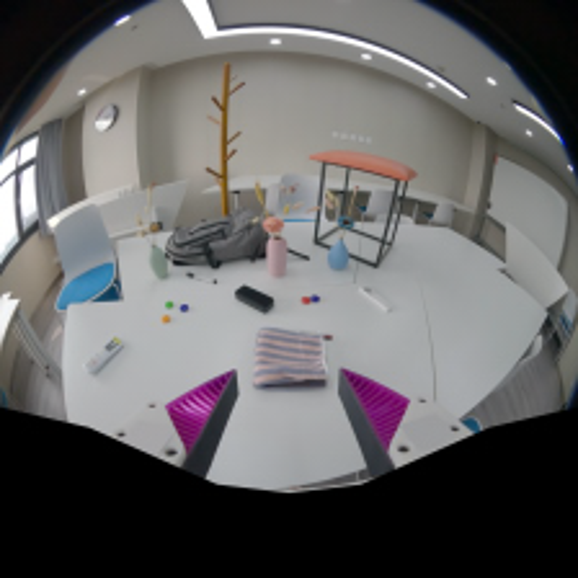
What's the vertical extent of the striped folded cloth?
It's 1.8 inches tall.
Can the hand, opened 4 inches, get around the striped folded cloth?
No.
